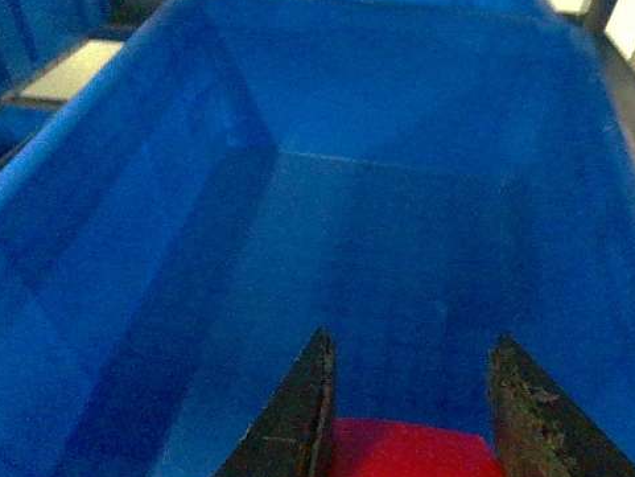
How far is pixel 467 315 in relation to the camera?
41.5cm

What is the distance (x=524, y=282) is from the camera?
424 millimetres

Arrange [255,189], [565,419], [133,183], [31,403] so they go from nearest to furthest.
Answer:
1. [565,419]
2. [31,403]
3. [133,183]
4. [255,189]

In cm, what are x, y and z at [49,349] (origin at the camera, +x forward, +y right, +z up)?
(30.6, -14.7, -6.1)

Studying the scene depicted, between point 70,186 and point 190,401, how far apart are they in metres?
0.161

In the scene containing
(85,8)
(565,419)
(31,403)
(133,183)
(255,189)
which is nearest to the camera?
(565,419)

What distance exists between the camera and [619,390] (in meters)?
0.245

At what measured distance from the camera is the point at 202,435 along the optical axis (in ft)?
1.160

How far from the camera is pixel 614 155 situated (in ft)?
0.969

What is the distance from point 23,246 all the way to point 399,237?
0.295 metres

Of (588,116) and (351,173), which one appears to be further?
(351,173)

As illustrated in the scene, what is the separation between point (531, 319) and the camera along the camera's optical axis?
0.399 m

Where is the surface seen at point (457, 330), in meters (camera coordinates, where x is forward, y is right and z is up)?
(0.406, 0.109, -0.072)

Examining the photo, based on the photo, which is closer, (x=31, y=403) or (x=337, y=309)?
(x=31, y=403)

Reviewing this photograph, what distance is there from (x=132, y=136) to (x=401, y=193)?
0.250 metres

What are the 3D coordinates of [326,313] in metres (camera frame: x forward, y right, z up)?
(0.421, 0.008, -0.060)

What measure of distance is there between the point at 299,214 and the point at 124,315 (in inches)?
6.95

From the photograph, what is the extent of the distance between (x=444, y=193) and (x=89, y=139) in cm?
31.5

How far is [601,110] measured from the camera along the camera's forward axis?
0.329 metres

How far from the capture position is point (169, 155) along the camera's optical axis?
42.3 cm

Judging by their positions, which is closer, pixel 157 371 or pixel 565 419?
pixel 565 419

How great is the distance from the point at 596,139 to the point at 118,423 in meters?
0.357

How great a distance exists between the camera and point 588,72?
1.198 ft
